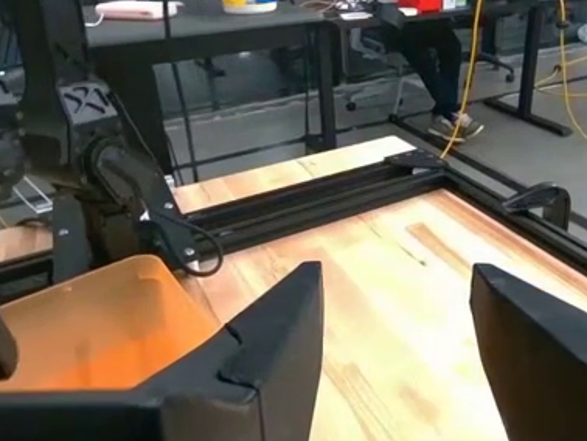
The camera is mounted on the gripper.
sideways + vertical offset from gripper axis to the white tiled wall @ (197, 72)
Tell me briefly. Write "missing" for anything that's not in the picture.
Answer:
missing
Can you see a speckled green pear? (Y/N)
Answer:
N
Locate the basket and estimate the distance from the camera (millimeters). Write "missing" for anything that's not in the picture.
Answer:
(107, 317), 396 mm
